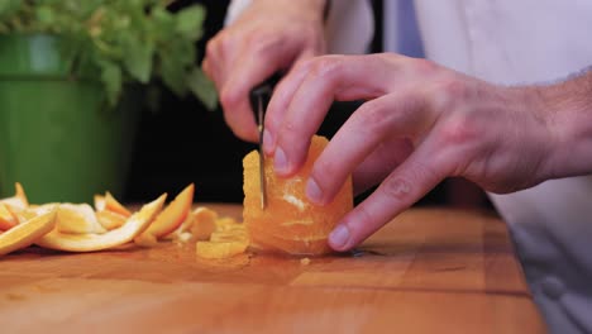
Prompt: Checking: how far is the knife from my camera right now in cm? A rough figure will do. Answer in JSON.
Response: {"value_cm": 84}

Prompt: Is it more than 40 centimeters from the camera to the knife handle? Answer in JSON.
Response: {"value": true}

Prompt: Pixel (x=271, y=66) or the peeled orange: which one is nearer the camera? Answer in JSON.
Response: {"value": "peeled orange"}

